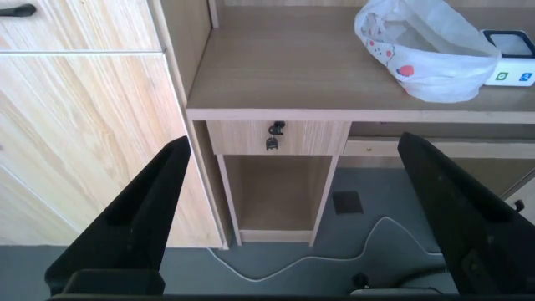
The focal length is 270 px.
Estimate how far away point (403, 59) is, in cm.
50.4
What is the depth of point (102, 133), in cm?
57.2
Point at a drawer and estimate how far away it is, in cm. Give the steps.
Pixel: (311, 137)
Opposite edges: (211, 137), (347, 137)
Span in pixels = 347 - 211 = 136 px
Actual span: about 29.2 cm
Depth = focal length * actual span / span in pixels = 270 * 29.2 / 136 = 58.0 cm
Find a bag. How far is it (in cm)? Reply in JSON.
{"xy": [439, 57], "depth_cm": 47.5}
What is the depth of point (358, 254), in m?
1.058
